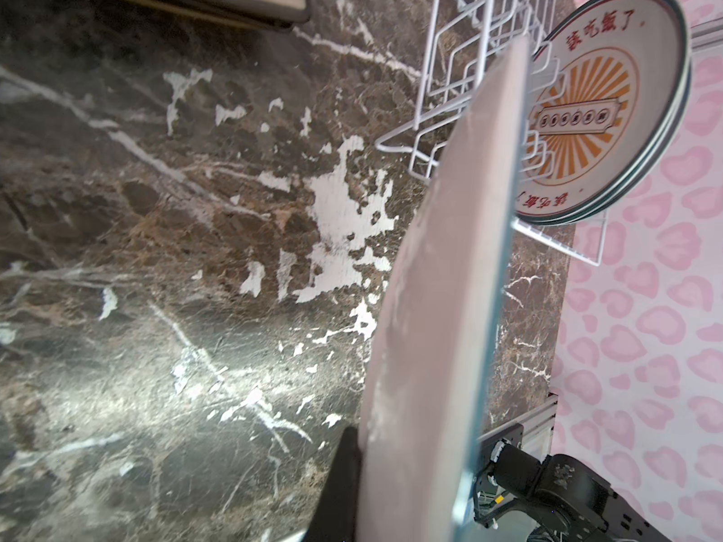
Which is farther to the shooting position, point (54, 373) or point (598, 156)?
point (598, 156)

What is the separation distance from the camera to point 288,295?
0.772 ft

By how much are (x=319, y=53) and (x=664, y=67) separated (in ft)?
0.849

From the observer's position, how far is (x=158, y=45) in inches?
6.78

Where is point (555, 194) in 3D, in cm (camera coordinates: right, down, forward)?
(19.2, -7.0, 29.2)

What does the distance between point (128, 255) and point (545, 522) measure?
21.1 centimetres

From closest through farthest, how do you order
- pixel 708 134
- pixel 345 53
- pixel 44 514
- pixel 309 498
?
1. pixel 44 514
2. pixel 345 53
3. pixel 309 498
4. pixel 708 134

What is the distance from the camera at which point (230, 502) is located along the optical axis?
0.218 ft

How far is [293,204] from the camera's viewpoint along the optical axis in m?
0.231

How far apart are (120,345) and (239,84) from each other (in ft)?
0.541

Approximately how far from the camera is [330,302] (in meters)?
0.260

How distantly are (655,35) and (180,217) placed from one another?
36.6 cm

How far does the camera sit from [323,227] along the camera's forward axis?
0.816 ft

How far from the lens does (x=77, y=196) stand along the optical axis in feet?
0.526

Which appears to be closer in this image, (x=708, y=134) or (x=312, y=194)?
(x=312, y=194)

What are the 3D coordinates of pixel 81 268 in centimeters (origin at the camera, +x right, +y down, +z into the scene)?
(-14.6, -0.1, 16.4)

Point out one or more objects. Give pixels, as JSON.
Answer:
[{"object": "held plate", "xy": [455, 281]}]

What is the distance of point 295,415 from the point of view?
0.826 ft
